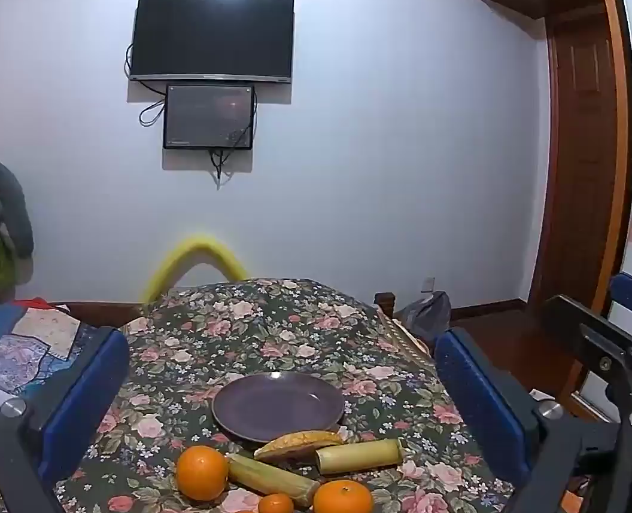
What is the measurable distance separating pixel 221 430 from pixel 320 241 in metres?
1.39

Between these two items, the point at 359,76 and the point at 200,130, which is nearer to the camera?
the point at 200,130

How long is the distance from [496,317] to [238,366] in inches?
82.57

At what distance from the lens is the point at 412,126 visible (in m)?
1.76

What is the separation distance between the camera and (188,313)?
2.730 feet

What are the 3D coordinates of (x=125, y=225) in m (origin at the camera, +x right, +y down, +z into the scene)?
(-0.867, -0.130, 1.518)

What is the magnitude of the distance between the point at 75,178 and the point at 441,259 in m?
1.97

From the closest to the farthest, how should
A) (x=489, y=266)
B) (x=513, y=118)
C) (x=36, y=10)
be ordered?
1. (x=36, y=10)
2. (x=513, y=118)
3. (x=489, y=266)

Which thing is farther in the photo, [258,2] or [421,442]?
[258,2]

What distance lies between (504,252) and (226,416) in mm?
2186

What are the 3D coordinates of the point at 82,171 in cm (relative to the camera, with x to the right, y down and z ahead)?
(-105.2, -36.9, 139.6)

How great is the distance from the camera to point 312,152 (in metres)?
1.66

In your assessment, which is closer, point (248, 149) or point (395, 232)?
point (248, 149)

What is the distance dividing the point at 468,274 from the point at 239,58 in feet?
5.76

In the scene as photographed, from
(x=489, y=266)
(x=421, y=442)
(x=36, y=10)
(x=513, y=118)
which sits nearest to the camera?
(x=421, y=442)

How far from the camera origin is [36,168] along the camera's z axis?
4.317 ft

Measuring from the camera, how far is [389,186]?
71.49 inches

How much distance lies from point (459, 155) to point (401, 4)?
34.78 inches

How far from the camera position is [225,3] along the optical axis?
1301 millimetres

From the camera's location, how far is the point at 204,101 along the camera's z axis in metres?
1.40

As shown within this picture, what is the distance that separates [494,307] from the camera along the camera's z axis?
2.26 metres

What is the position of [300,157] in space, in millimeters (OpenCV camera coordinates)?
(-70, -456, 1656)

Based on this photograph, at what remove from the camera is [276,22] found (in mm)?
1387
